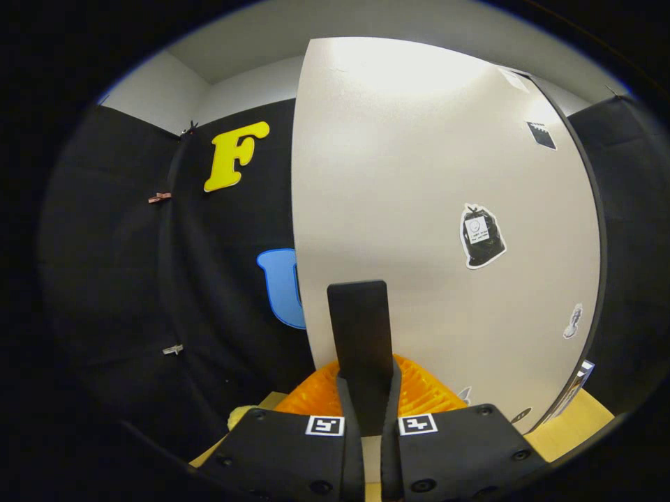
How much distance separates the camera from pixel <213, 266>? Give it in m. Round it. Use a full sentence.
From the viewpoint of this photo, pixel <213, 266> is 0.71 m away.

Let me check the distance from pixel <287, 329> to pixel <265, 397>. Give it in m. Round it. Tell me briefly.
The distance of pixel <287, 329> from pixel <265, 397> is about 0.40 m.

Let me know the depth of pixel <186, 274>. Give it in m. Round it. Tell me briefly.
Pixel <186, 274> appears at a camera distance of 0.71 m.

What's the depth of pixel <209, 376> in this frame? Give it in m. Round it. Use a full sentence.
From the look of it, pixel <209, 376> is 0.67 m from the camera.

